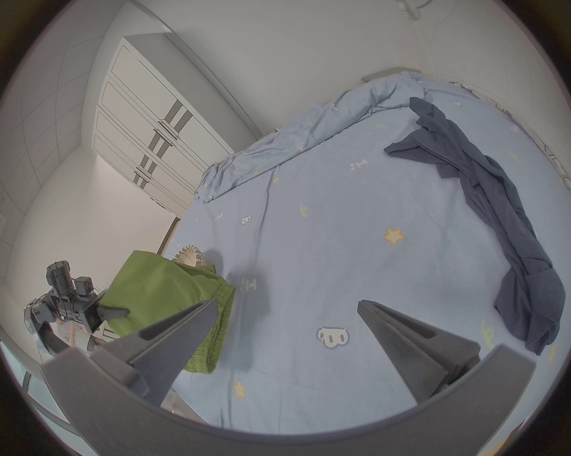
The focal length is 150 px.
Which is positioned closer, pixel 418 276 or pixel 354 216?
pixel 418 276

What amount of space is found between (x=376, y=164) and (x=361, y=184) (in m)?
0.084

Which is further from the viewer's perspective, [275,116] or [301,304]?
[275,116]

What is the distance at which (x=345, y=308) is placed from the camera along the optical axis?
0.740 feet

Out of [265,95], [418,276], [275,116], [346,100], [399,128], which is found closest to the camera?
[418,276]

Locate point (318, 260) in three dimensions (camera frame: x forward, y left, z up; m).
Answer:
(0.302, -0.067, -0.064)

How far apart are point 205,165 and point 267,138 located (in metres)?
0.792

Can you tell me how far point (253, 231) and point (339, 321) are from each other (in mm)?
345

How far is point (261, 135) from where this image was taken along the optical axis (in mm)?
1514

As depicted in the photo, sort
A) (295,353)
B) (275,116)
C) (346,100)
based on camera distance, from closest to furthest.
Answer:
(295,353)
(346,100)
(275,116)

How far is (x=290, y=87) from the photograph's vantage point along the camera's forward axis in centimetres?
108.8

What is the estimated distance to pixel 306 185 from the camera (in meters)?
0.458

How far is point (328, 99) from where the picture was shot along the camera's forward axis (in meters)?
1.130

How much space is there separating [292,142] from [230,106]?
121.4cm

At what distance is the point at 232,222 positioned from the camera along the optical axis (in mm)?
578

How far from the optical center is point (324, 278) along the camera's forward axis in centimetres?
27.5

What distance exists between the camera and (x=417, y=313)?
0.160 meters

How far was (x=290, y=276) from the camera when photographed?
0.316 m

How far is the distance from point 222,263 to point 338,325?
38.7 centimetres

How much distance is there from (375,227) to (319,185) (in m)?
0.208

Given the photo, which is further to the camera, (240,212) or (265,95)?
(265,95)

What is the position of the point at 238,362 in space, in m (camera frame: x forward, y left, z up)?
(0.256, 0.101, -0.286)

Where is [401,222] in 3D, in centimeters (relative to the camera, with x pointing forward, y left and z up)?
(24.7, -21.6, 1.1)
